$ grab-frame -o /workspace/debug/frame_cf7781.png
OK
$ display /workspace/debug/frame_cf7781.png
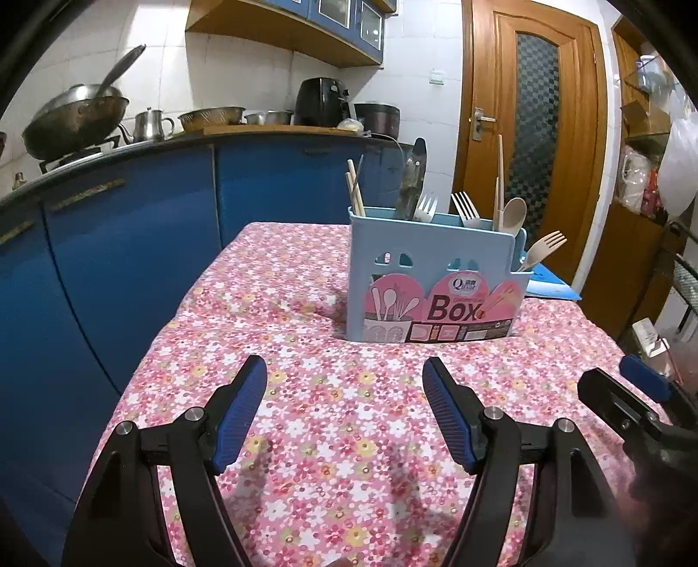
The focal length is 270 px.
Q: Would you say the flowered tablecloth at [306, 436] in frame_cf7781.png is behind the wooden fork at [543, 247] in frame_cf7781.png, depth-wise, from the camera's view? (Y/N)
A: N
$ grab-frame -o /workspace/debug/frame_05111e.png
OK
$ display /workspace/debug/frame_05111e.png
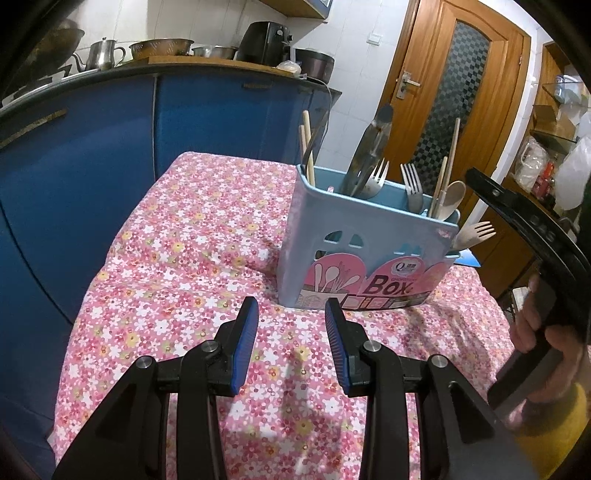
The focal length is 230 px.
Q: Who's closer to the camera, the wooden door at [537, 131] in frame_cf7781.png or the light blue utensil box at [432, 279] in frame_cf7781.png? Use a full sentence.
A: Between the wooden door at [537, 131] in frame_cf7781.png and the light blue utensil box at [432, 279] in frame_cf7781.png, the lens is nearest to the light blue utensil box.
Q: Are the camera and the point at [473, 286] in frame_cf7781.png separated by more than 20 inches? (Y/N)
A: N
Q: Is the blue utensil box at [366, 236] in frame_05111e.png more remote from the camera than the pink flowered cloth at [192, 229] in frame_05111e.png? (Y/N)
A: N
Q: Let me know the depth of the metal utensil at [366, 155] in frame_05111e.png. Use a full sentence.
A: The metal utensil at [366, 155] in frame_05111e.png has a depth from the camera of 7.0 inches.
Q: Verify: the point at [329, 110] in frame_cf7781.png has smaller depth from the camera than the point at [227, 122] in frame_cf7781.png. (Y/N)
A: N
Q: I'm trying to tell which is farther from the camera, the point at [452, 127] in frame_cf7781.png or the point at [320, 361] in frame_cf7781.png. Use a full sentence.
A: From the camera's viewpoint, the farther of the point at [452, 127] in frame_cf7781.png and the point at [320, 361] in frame_cf7781.png is the point at [452, 127] in frame_cf7781.png.
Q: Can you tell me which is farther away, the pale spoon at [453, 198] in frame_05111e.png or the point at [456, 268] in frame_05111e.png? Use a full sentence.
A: As for the pale spoon at [453, 198] in frame_05111e.png and the point at [456, 268] in frame_05111e.png, the farther away is the point at [456, 268] in frame_05111e.png.
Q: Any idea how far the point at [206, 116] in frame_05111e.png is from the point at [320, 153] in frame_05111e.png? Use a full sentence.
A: In the real scene, the point at [206, 116] in frame_05111e.png and the point at [320, 153] in frame_05111e.png are separated by 44.3 inches, point to point.
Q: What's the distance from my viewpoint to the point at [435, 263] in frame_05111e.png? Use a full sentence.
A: The image puts the point at [435, 263] in frame_05111e.png at a depth of 7.5 inches.
